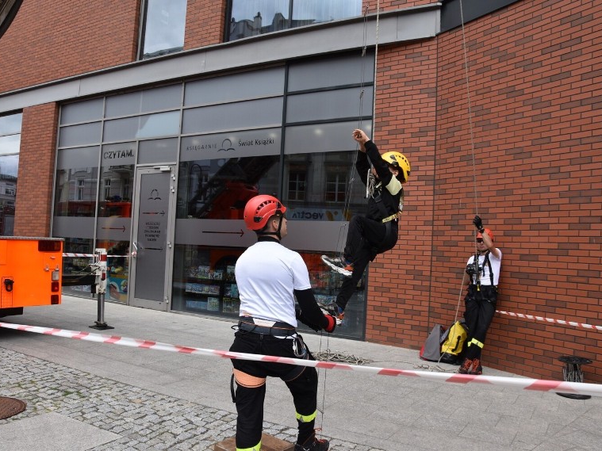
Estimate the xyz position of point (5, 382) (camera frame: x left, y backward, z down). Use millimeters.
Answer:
(3144, -5206, 1674)

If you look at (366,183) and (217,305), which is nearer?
(366,183)

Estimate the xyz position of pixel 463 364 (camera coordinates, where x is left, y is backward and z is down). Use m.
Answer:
(-2.06, -6.17, 1.75)

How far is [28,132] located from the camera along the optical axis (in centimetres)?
1308

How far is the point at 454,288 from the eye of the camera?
22.9 ft

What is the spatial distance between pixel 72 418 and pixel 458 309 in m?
4.97

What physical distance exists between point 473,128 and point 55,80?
10.5 metres

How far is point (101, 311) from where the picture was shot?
27.1ft

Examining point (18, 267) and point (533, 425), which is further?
point (18, 267)

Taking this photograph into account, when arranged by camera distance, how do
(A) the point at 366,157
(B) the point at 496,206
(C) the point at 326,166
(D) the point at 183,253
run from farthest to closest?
(D) the point at 183,253 → (C) the point at 326,166 → (B) the point at 496,206 → (A) the point at 366,157

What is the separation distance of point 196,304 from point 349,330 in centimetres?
354

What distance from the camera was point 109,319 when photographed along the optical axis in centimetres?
911

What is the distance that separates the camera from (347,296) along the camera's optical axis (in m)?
4.16

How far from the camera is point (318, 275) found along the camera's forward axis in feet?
27.9

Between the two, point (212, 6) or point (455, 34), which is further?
point (212, 6)

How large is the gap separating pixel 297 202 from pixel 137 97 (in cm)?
512

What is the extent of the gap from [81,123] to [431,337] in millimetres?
10055

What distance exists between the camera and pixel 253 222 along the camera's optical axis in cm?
309

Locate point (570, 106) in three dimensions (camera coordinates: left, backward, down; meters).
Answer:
(-3.24, -5.86, -1.43)

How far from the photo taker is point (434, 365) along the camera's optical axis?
648 centimetres

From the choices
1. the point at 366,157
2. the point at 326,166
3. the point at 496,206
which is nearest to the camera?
the point at 366,157

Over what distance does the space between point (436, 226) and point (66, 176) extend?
961 cm

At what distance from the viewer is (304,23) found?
8922mm
